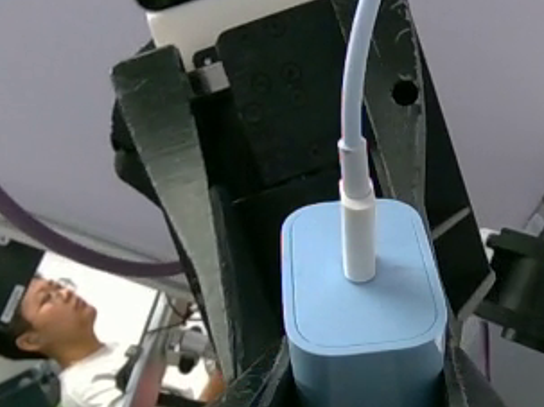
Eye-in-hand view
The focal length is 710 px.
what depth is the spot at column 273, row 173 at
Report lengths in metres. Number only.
0.229

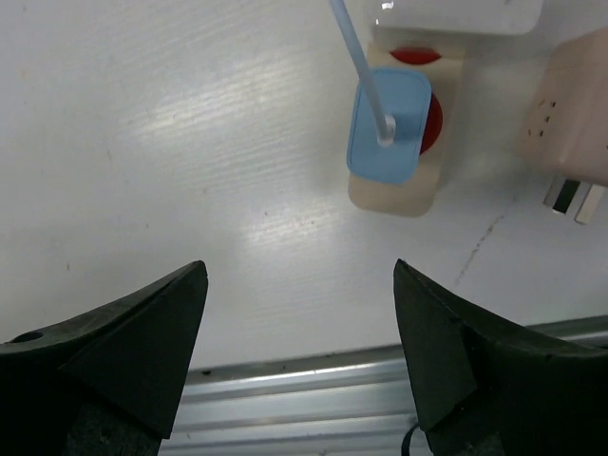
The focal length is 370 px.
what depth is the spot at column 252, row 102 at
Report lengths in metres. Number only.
0.231

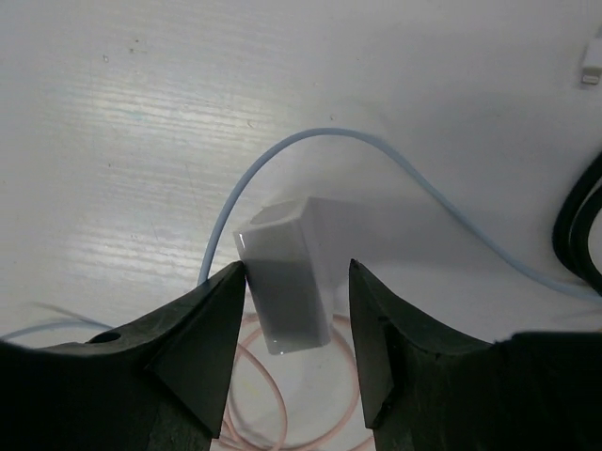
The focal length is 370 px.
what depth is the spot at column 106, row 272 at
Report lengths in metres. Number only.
0.209

